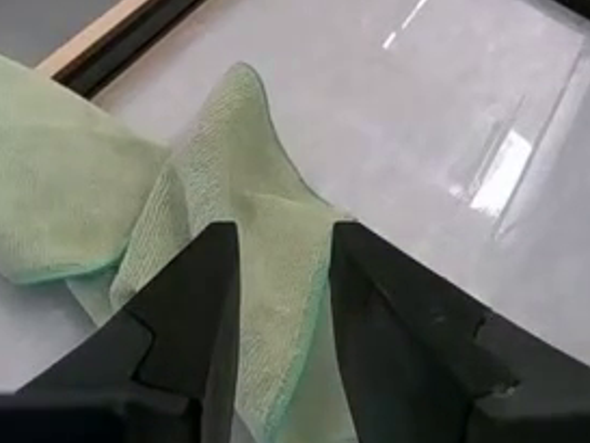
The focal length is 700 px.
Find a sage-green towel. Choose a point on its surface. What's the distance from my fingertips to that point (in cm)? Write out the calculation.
Where the fingertips would meet: pixel (292, 258), depth ≈ 11.0 cm
Sage-green towel: pixel (76, 202), depth ≈ 36.8 cm
Forward = object depth - fingertip depth = 36.8 - 11.0 = 25.8 cm
Right of the fingertips ≈ -9.0 cm
Down from the fingertips ≈ 1.6 cm
Straight-line distance = sqrt(forward^2 + right^2 + down^2) = sqrt(25.8^2 + (-9.0)^2 + 1.6^2) = 27.4 cm
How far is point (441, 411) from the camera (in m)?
0.064
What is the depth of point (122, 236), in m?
0.361
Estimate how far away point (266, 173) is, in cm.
40.3
